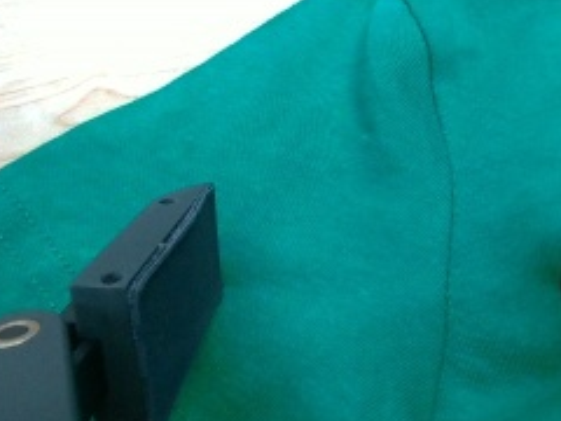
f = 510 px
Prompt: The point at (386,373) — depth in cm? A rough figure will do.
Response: 8 cm

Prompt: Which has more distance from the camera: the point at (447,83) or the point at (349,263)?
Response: the point at (447,83)

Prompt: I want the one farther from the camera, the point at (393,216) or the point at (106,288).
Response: the point at (393,216)

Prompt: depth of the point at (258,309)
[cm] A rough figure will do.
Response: 9 cm

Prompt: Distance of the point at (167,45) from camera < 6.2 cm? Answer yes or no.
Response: no

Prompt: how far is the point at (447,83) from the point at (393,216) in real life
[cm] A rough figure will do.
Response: 4 cm

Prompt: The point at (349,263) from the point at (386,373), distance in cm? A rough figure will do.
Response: 2 cm

